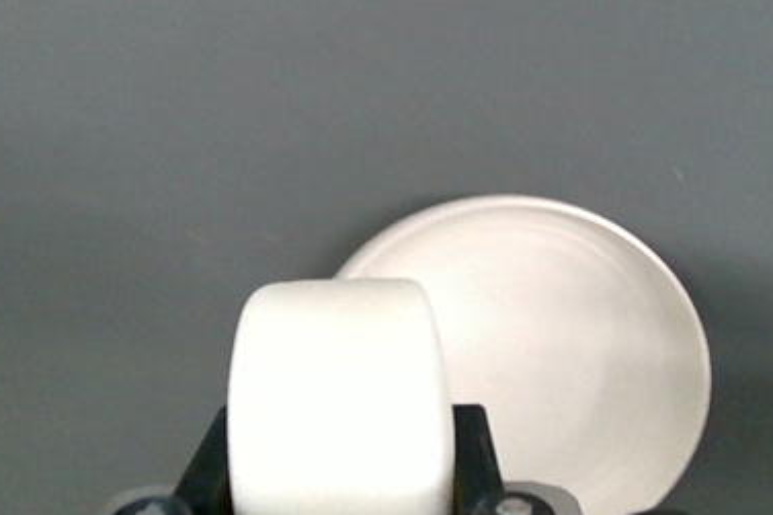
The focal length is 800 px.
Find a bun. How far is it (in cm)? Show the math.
Pixel: (339, 470)
Endpoints: (229, 457), (454, 447)
Size in pixels = √((454 − 229)² + (457 − 447)²) = 225 px
Actual size ≈ 3.6 cm
Depth = focal length × actual size / size in pixels = 800 × 3.6 / 225 = 12.8 cm
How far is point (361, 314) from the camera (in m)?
0.138
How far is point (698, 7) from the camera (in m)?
0.367
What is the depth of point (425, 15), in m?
0.371
